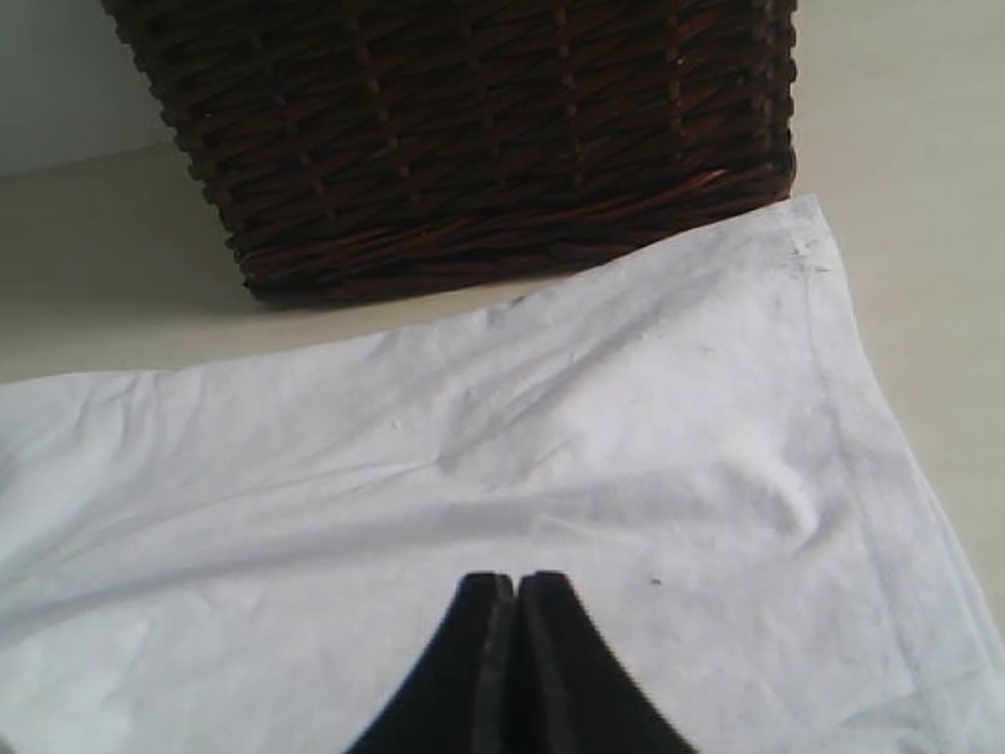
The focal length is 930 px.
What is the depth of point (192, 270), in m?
0.547
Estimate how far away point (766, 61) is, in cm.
39.9
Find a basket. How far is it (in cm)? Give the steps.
Location: (477, 95)
Edge pixels: (175, 133), (791, 133)
Apparent size = 791 - 175 = 616 px
Physical size ≈ 27.9 cm
Distance from the camera = focal length × physical size / apparent size = 930 × 27.9 / 616 = 42.1 cm
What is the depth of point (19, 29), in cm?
64.5
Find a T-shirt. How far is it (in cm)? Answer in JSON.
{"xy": [477, 456], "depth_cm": 36.8}
